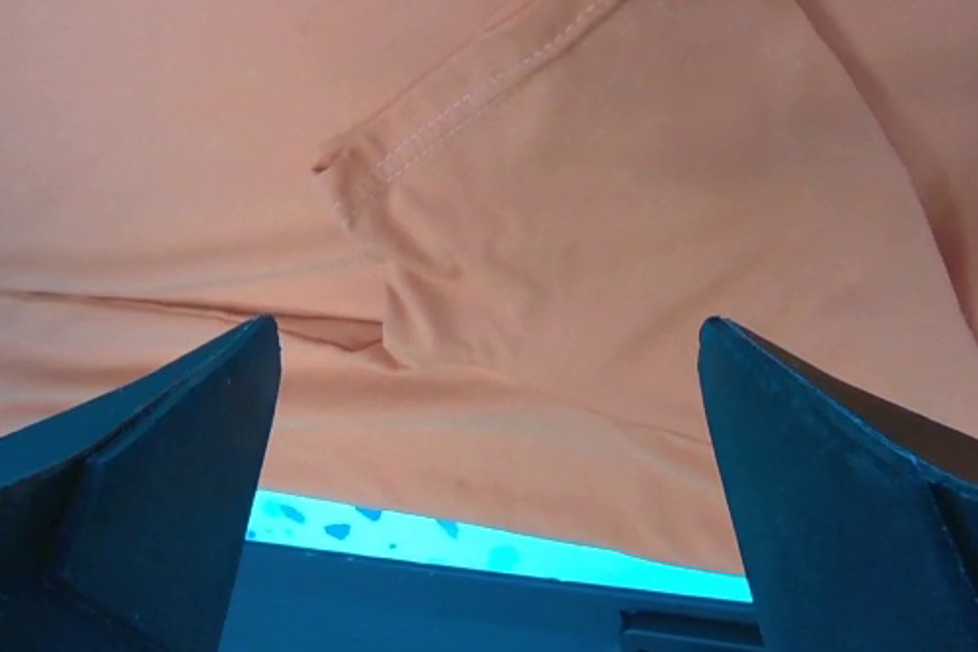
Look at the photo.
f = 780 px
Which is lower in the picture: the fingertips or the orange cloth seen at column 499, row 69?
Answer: the fingertips
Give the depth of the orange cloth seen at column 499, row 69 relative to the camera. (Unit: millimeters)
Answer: 224mm
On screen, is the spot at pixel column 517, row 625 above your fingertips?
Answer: no
